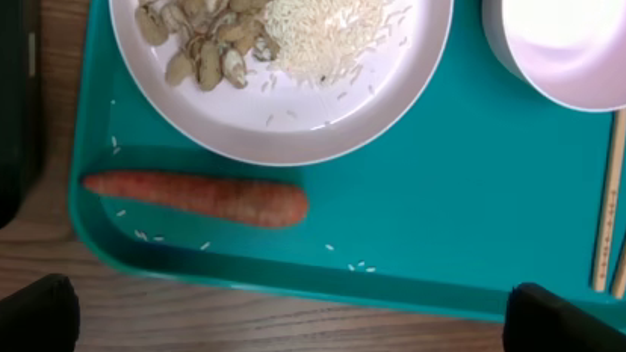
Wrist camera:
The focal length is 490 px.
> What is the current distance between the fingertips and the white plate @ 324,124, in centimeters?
20.5 centimeters
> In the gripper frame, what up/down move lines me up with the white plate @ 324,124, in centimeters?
5.6 centimeters down
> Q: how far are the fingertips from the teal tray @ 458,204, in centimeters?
25.0 centimeters
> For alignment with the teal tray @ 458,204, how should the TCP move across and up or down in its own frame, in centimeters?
10.8 centimeters right / 11.3 centimeters down
